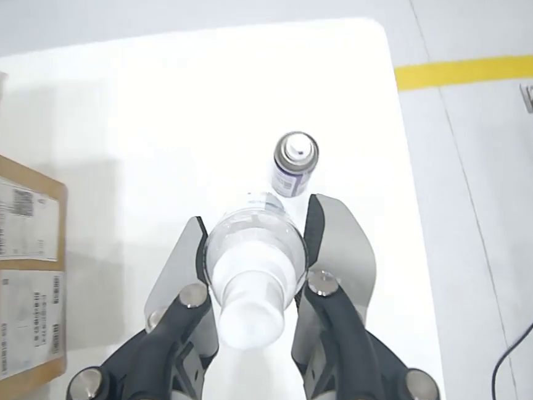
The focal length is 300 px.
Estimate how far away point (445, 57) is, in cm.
112.0
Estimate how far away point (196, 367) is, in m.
0.082
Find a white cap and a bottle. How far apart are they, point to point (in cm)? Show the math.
White cap: pixel (252, 311), depth: about 7.5 cm
Bottle: pixel (255, 252), depth: about 8.9 cm
Gap in the image plane: about 1.2 cm
Depth gap = 8.9 - 7.5 = 1.4 cm
Straight-line distance = sqrt(gap in the image plane^2 + depth gap^2) = sqrt(1.2^2 + 1.4^2) = 1.8 cm
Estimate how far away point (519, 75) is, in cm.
108.7
